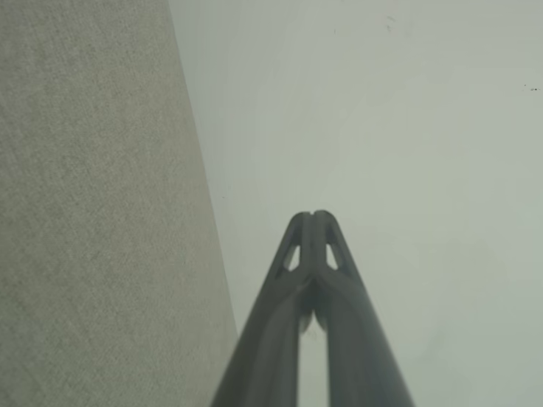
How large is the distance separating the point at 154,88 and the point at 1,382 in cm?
21.9

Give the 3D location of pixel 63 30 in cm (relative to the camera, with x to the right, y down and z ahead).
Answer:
(-11.1, -9.3, 20.5)

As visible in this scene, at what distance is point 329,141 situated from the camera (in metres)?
0.618

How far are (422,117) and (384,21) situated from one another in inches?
6.59

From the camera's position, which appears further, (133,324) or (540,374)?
(540,374)

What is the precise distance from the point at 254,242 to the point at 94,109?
561 mm

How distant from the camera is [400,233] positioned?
0.715 metres

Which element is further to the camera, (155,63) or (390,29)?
(390,29)

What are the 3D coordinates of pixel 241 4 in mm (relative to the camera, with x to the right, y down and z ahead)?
(-42, -282, 513)

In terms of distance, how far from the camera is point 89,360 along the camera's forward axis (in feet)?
0.749

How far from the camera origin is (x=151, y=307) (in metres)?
0.299

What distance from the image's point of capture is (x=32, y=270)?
0.619ft

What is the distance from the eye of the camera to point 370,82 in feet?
1.810

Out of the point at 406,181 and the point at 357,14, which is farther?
the point at 406,181

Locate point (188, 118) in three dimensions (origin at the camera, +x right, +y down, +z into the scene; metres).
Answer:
(-0.082, -0.086, 0.377)

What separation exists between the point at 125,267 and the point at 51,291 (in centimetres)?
6.5

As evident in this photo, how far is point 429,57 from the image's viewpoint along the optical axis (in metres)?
0.517

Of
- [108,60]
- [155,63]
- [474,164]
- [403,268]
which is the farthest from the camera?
[403,268]

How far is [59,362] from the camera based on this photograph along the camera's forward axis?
0.677 feet

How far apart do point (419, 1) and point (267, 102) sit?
27.2 cm

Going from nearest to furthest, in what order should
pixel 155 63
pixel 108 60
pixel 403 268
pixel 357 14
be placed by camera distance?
pixel 108 60, pixel 155 63, pixel 357 14, pixel 403 268

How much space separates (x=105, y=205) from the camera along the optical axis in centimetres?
24.2

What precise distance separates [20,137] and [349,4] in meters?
0.459
